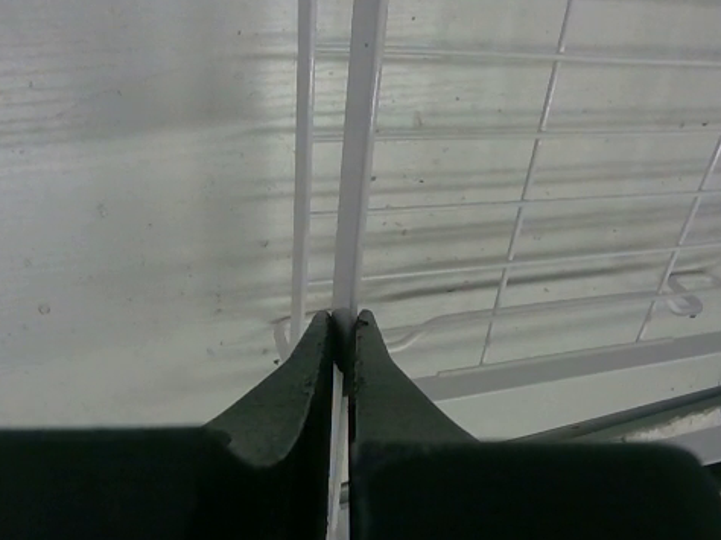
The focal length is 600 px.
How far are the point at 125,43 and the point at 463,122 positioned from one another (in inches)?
4.98

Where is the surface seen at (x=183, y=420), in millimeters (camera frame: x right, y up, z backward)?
(-81, -69, -276)

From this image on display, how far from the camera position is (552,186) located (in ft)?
0.876

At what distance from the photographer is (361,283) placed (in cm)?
26.4

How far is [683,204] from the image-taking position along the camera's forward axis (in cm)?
30.0

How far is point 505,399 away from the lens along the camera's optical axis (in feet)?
1.119

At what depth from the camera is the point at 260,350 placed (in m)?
0.268

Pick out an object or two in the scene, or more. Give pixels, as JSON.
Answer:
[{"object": "rack", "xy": [370, 111]}]

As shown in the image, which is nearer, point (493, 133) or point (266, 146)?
point (266, 146)

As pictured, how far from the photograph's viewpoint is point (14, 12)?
0.561 feet

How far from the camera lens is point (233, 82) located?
7.90 inches

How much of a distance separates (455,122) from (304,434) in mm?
179

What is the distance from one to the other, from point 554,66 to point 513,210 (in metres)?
0.065

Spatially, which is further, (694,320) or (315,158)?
(694,320)

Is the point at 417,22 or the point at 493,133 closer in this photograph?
the point at 417,22

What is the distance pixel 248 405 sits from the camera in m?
0.092

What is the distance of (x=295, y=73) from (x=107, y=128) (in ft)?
0.216

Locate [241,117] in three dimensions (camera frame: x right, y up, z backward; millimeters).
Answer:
(-42, 54, -208)
